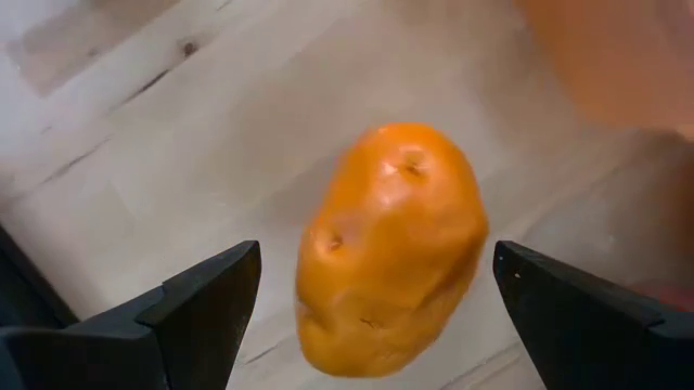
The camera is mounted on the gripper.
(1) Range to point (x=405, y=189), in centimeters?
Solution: Approx. 9.7 cm
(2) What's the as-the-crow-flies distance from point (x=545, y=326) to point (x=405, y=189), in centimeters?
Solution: Approx. 4.8 cm
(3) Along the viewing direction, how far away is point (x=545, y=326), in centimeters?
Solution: Approx. 8.3 cm
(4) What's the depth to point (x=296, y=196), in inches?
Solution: Approx. 6.0 in
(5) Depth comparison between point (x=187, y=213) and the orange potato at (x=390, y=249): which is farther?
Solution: Point (x=187, y=213)
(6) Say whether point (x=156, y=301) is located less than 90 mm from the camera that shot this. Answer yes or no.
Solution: Yes
